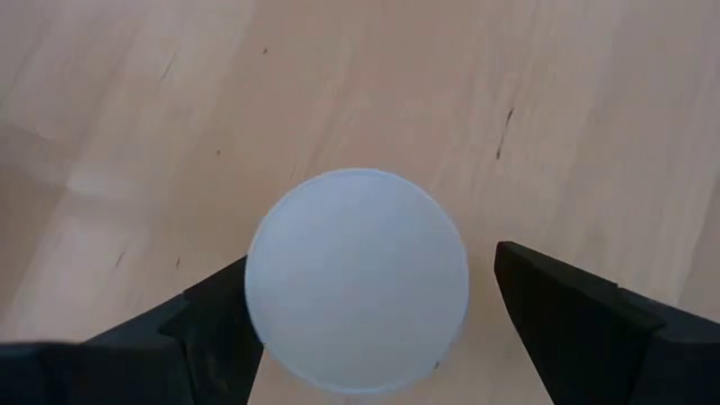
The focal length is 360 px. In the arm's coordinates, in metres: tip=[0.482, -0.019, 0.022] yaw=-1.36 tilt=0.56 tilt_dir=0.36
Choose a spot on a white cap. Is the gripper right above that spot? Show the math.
White cap: at (357, 279)
Spot straight below the gripper: (395, 263)
Gap right in the image: about -0.007 m
Gap up in the image: about -0.005 m
Image right, in the arm's axes = (cos(yaw), sin(yaw)) = (cos(-1.36), sin(-1.36)) = (0.209, -0.978)
Image up, in the arm's axes = (-sin(yaw), cos(yaw)) = (0.978, 0.209)
Move = gap right * image right + gap up * image up = -0.007 * (0.209, -0.978) + (-0.005) * (0.978, 0.209) = (-0.006, 0.006) m
Goal = tip + move = (0.482, -0.019) + (-0.006, 0.006) = (0.476, -0.013) m
Distance to move = sqrt((-0.006)^2 + 0.006^2) = 0.008 m
Lined up (within 0.02 m)? 0.008 < 0.02, so yes
